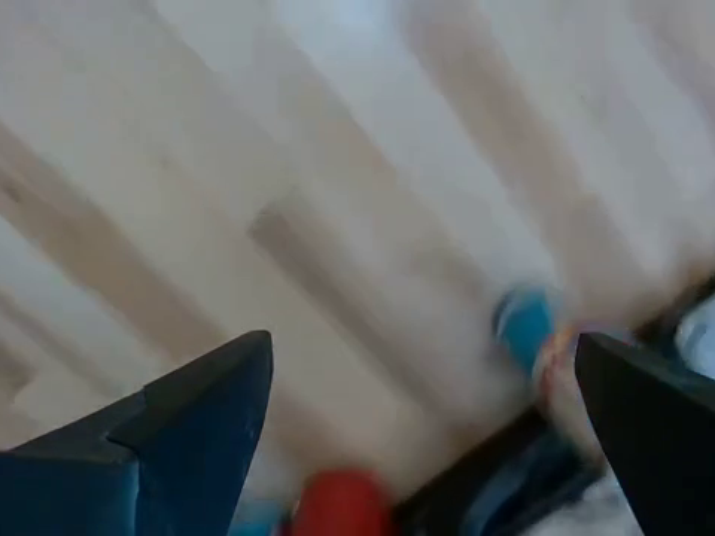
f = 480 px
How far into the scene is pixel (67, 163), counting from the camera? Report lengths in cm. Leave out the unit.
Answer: 25.5
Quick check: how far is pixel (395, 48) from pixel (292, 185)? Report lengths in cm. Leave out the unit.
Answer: 8.9
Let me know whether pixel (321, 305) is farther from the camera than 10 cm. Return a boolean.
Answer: True
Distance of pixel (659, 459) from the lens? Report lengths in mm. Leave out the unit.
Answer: 77
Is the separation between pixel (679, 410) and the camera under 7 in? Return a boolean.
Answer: True
